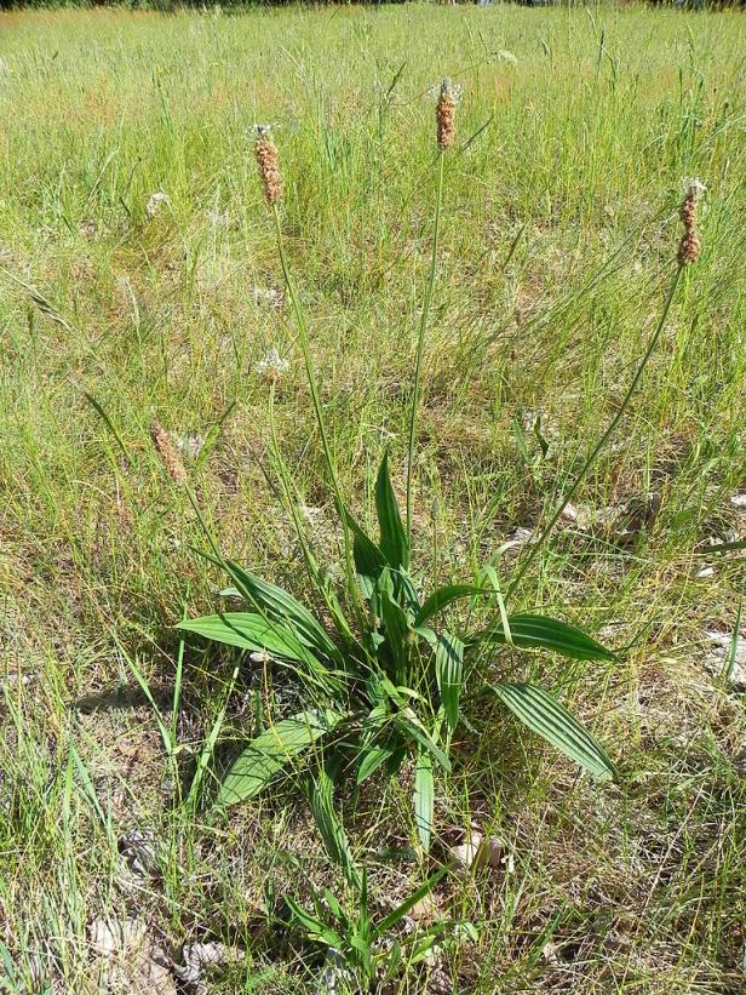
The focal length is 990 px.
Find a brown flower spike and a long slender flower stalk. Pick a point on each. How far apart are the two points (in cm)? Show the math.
Brown flower spike: at (690, 226), depth ≈ 47.1 cm
Long slender flower stalk: at (443, 146), depth ≈ 50.2 cm
Gap in the image plane ≈ 12.5 cm
Depth gap = 50.2 − 47.1 = 3.1 cm
Distance = √(gap in the image plane² + depth gap²) = √(12.5² + 3.1²) = 12.9 cm
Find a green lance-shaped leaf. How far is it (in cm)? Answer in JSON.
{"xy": [260, 640], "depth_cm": 60.3}
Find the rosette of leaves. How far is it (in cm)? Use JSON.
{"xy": [385, 670], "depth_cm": 62.2}
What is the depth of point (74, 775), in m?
0.595
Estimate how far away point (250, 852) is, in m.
0.562
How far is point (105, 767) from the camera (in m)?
0.602
